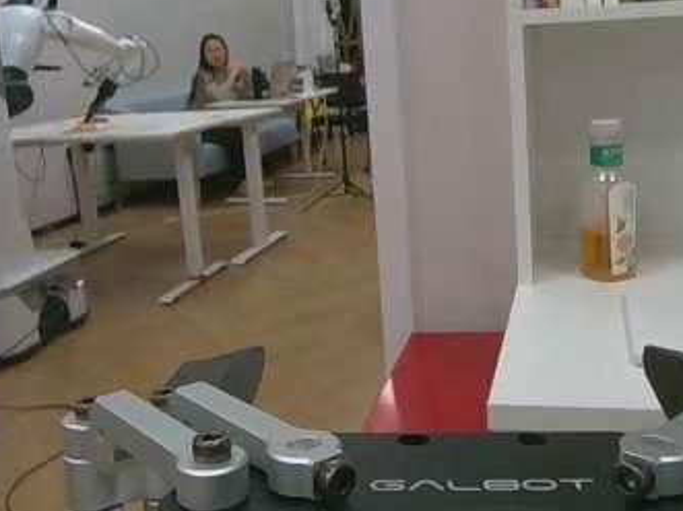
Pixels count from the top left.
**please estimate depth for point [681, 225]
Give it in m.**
1.18

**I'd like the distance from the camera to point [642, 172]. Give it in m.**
1.18

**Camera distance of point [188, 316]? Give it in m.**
3.40

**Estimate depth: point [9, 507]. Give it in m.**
2.14

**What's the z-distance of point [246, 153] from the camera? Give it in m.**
4.42

